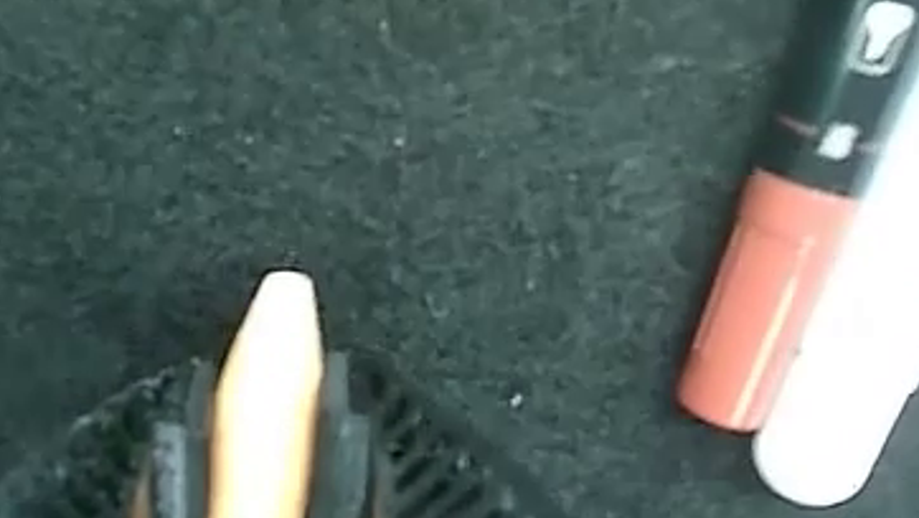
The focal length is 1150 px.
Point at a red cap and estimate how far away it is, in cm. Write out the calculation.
Position in the image: (788, 234)
Edge pixels: (709, 423), (804, 187)
Apparent size = √((804 - 709)² + (423 - 187)²) = 254 px
True size ≈ 3.0 cm
Distance = focal length × true size / apparent size = 1150 × 3.0 / 254 = 13.6 cm
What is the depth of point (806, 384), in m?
0.134
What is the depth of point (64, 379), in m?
0.143
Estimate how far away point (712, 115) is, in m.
0.130
